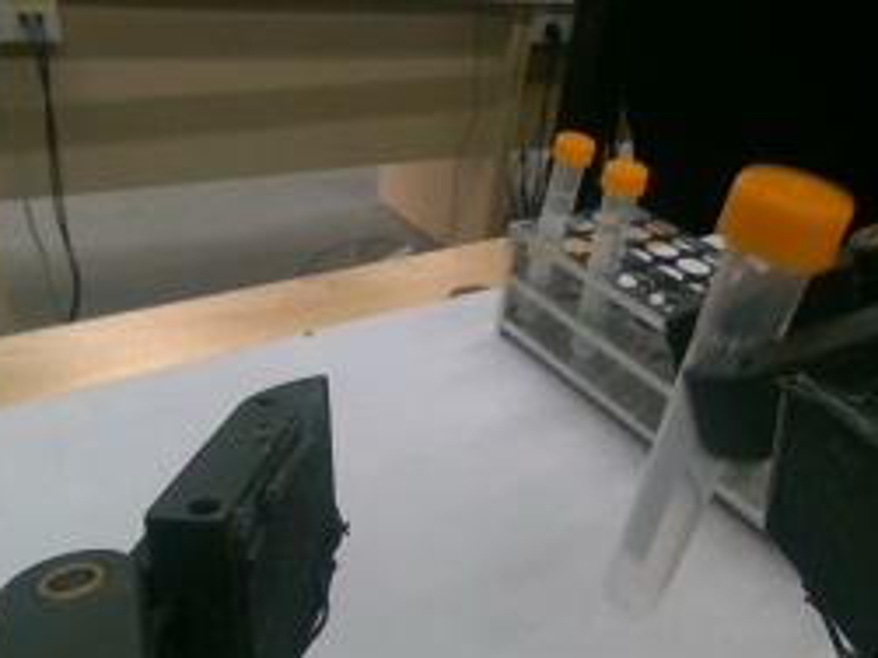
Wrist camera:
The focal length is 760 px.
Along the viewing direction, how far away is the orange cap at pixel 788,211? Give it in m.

0.129 m

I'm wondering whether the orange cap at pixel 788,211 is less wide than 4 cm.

yes

